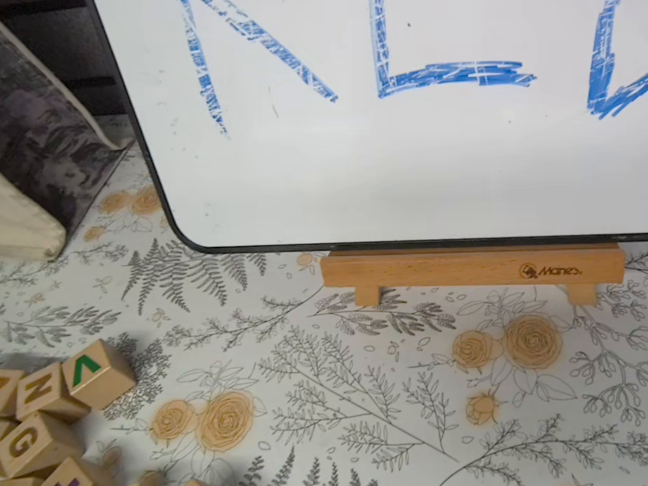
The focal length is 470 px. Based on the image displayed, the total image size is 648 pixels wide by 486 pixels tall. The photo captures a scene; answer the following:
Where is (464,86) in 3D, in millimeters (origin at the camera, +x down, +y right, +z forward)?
(-83, 80, 260)

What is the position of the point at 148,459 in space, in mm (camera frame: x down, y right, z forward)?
(135, -112, 339)

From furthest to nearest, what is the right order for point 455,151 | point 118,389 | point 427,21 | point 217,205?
point 118,389
point 217,205
point 455,151
point 427,21

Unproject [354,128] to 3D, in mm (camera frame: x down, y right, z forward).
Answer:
(-64, 21, 291)

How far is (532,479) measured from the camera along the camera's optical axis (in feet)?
0.81

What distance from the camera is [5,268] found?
51.1 centimetres

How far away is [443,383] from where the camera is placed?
0.982 ft

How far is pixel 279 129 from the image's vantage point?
308mm

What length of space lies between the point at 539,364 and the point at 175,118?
0.28 meters

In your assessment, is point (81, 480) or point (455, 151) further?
point (81, 480)

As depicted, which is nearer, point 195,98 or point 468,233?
point 468,233

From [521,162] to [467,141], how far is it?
3.5cm

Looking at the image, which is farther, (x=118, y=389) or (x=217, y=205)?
(x=118, y=389)

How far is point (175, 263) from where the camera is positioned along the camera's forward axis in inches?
17.52

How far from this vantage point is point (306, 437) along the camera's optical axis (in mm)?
311

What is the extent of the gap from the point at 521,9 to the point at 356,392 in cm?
23.7

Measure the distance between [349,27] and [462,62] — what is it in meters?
0.07

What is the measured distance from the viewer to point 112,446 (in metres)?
0.35

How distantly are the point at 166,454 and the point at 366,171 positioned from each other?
0.22 metres

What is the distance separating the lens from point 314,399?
324 millimetres

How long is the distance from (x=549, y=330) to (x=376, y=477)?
14.3 cm

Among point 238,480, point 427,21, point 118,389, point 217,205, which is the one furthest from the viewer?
point 118,389

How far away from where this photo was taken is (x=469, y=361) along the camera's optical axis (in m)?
0.30
